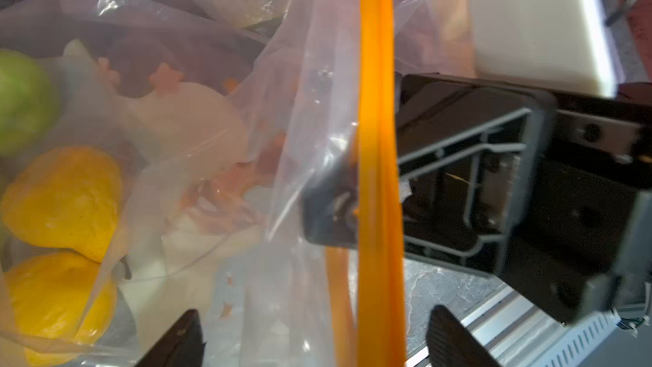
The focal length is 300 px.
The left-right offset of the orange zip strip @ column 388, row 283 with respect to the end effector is 18 millimeters to the right.
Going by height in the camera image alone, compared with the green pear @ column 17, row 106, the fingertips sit lower.
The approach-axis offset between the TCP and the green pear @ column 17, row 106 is 156 millimeters.
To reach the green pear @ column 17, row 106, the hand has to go left.
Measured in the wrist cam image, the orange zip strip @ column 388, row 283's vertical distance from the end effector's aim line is 27 millimeters up.
